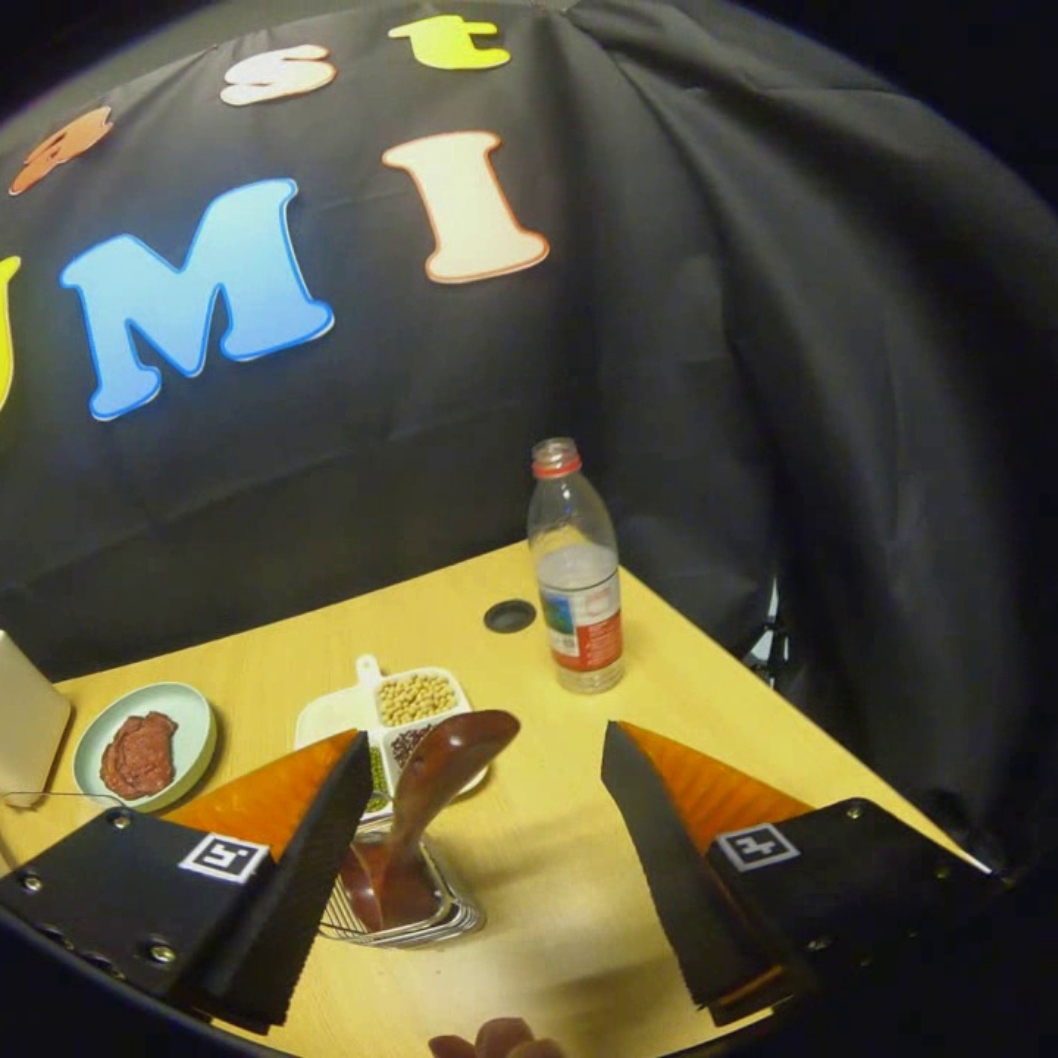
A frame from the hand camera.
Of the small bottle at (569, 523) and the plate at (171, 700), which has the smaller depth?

the small bottle

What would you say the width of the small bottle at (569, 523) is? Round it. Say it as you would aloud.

two inches

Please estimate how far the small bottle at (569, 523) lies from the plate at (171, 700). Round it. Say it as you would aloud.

eighteen inches

